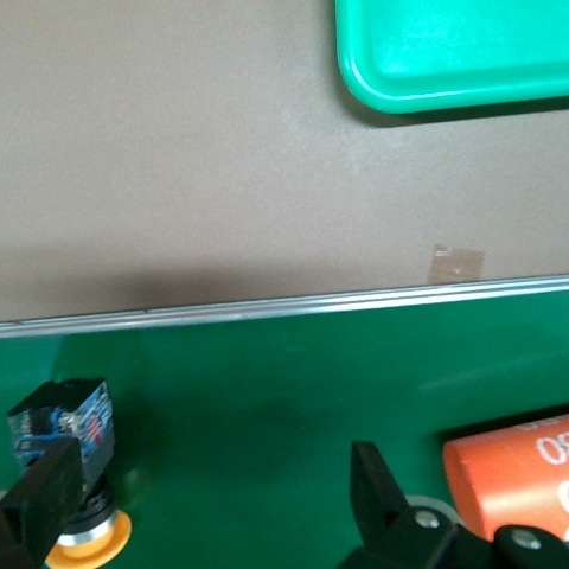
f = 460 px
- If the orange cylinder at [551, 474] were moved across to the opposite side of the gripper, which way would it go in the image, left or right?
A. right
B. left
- B. left
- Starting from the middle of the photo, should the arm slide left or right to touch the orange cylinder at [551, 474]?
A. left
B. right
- B. right
